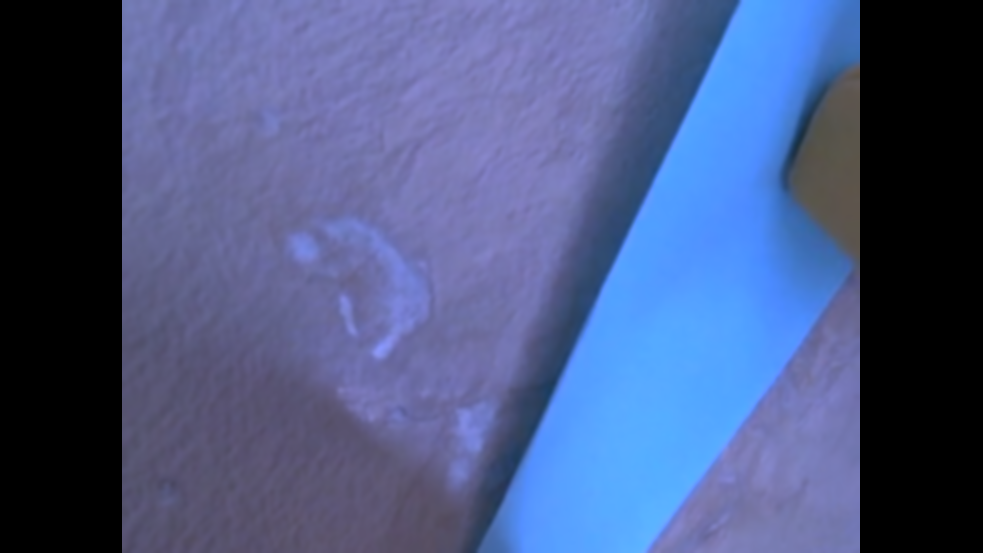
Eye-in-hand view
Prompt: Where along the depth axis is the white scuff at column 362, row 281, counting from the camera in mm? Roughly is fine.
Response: 71 millimetres.

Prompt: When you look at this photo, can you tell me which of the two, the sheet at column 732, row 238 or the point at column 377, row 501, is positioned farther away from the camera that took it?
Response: The sheet at column 732, row 238.

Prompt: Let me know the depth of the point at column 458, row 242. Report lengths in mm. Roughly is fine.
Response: 77 millimetres.

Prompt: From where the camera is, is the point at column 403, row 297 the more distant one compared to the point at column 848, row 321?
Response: No.

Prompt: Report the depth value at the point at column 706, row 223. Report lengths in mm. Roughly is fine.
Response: 97 millimetres.

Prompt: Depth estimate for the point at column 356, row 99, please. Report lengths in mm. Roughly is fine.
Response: 67 millimetres.

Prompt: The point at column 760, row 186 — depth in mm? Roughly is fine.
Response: 101 millimetres.

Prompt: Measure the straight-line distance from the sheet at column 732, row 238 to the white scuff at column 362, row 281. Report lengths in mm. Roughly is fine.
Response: 49 millimetres.

